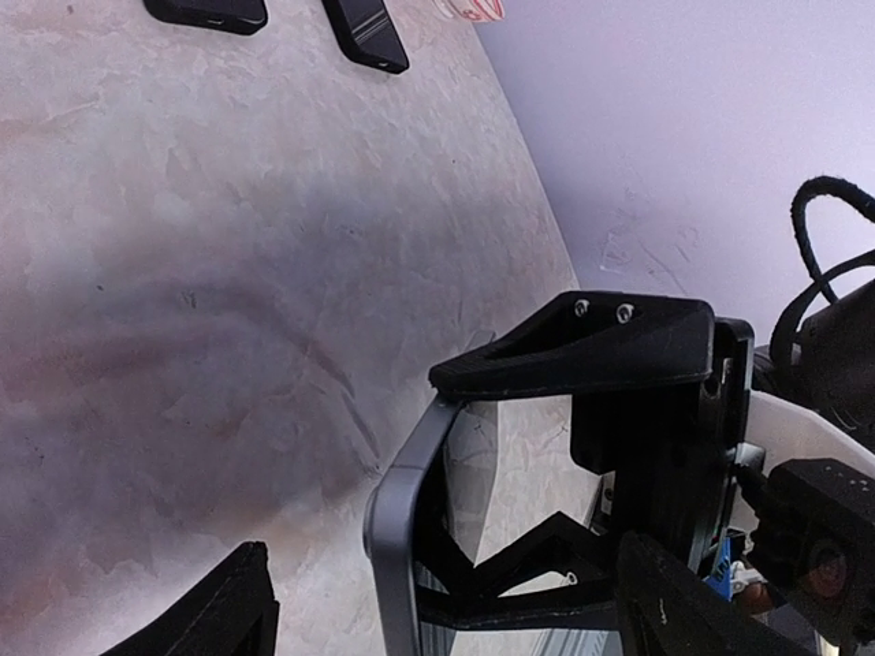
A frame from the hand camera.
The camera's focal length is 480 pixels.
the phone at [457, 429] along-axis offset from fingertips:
3.7cm
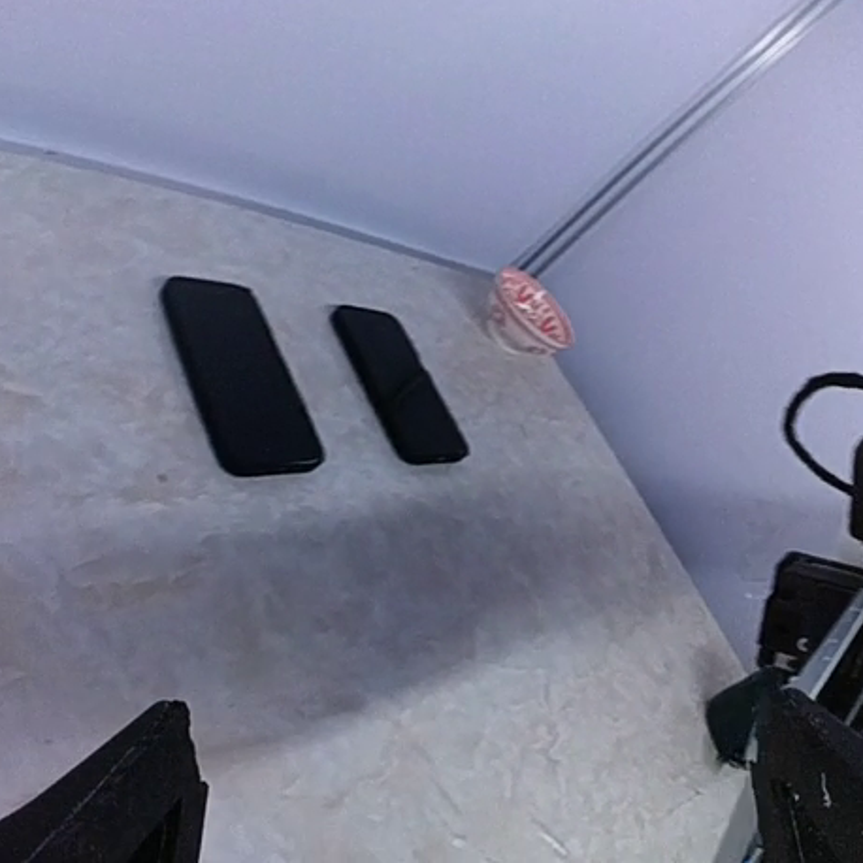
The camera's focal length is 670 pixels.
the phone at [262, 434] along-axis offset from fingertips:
27.7cm
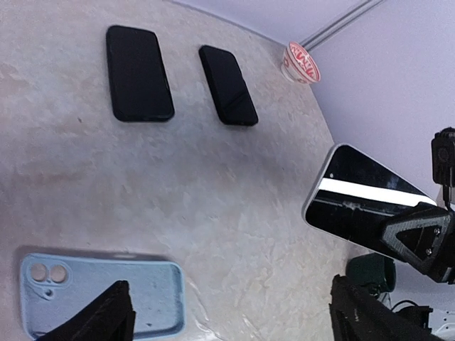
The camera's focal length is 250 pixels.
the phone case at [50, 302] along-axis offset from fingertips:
2.6cm
